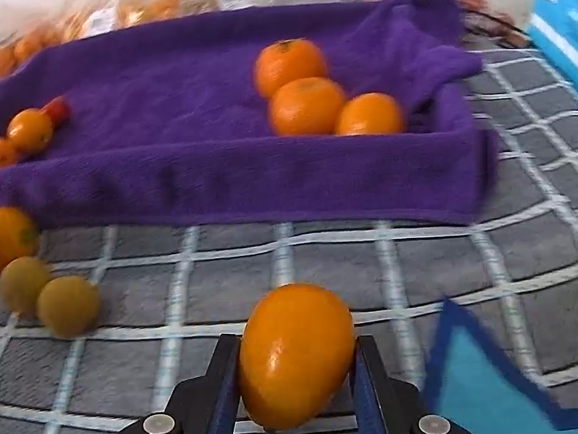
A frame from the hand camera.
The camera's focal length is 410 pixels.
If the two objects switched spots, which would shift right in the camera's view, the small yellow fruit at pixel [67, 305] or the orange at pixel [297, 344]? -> the small yellow fruit
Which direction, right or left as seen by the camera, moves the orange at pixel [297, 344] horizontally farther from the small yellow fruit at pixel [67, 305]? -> right
